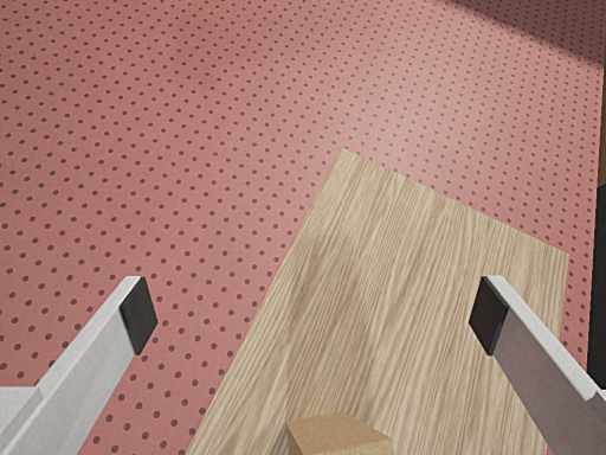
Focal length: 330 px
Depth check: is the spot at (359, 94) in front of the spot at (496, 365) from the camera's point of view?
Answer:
no
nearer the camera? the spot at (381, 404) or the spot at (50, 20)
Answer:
Pretty sure it's the spot at (381, 404).
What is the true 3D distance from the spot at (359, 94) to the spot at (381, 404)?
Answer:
~11 in
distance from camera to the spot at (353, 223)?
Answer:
11 in, roughly.
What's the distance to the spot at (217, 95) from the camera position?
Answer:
Depth: 13 in.
